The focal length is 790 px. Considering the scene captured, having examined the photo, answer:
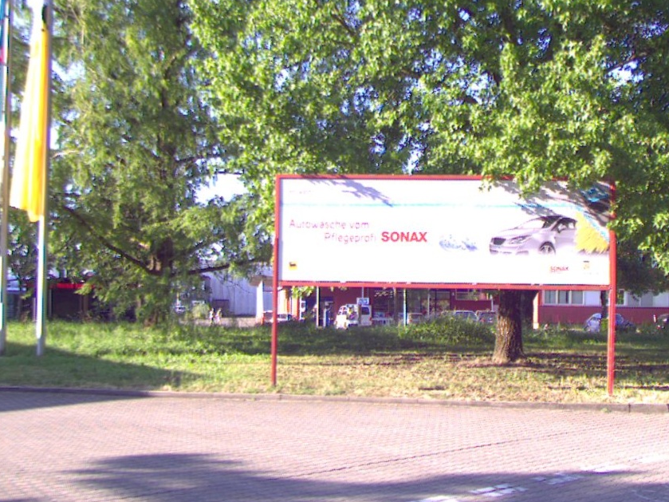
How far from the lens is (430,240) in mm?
11969

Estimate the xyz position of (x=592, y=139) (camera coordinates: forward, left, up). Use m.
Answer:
(10.41, -3.41, 1.42)

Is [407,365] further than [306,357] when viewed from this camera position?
No

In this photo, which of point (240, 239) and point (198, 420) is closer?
point (198, 420)

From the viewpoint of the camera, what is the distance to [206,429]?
8698mm

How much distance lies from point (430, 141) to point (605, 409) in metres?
5.85

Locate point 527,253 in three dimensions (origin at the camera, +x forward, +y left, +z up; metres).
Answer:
(11.79, -2.91, -0.03)

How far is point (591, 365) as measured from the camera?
48.3 feet

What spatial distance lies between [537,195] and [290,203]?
147 inches

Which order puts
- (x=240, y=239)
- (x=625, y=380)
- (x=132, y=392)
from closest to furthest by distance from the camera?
(x=132, y=392) → (x=625, y=380) → (x=240, y=239)

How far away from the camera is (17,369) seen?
13343mm

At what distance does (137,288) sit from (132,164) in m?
4.02

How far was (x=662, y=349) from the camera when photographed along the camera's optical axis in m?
19.3

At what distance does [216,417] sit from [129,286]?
33.2 ft

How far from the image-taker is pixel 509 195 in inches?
466

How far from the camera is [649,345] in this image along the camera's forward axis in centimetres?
2097

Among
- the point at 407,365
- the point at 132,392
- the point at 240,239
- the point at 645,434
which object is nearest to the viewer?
the point at 645,434

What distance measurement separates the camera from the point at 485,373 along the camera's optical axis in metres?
13.7

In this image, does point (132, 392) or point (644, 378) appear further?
point (644, 378)

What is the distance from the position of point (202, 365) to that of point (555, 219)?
258 inches

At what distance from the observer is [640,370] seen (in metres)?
14.5

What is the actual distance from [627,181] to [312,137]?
16.3 ft

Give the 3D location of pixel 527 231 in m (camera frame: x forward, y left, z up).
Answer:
(11.80, -2.91, 0.28)
